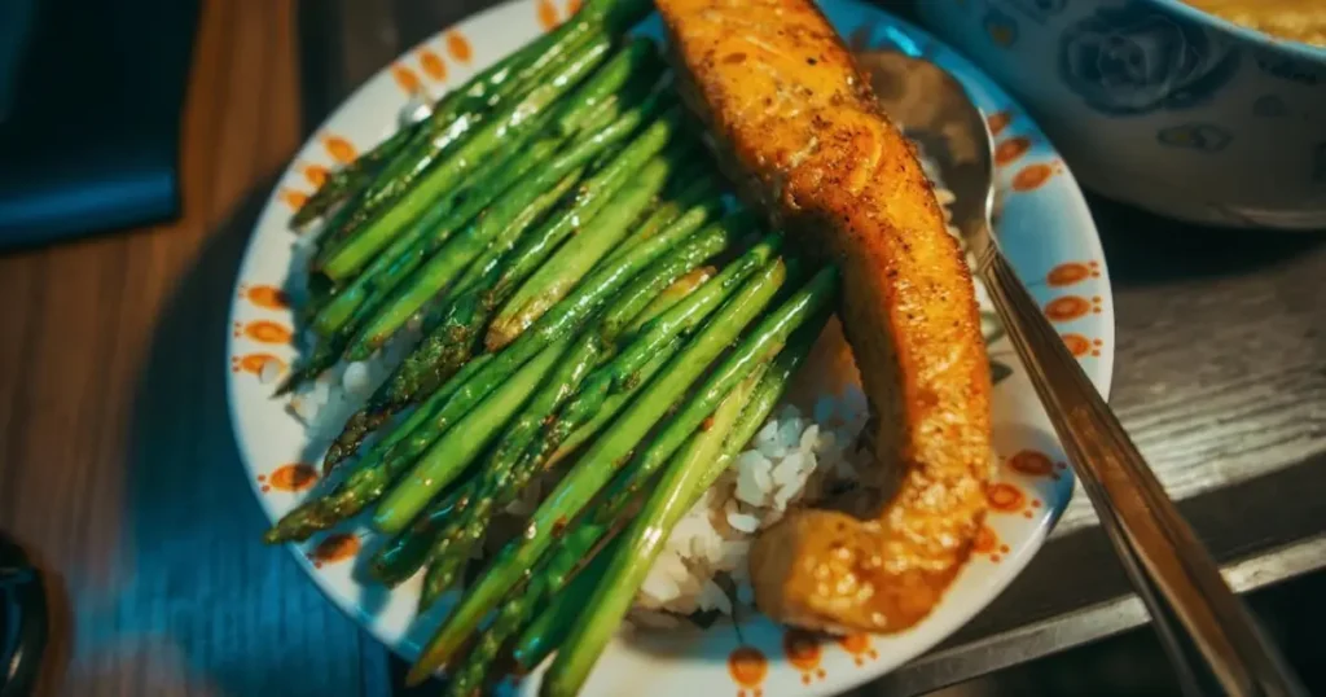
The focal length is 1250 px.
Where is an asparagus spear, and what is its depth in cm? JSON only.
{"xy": [613, 460], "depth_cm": 33.1}
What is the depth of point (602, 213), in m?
0.38
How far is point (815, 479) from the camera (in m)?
0.35
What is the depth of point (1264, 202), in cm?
37.6
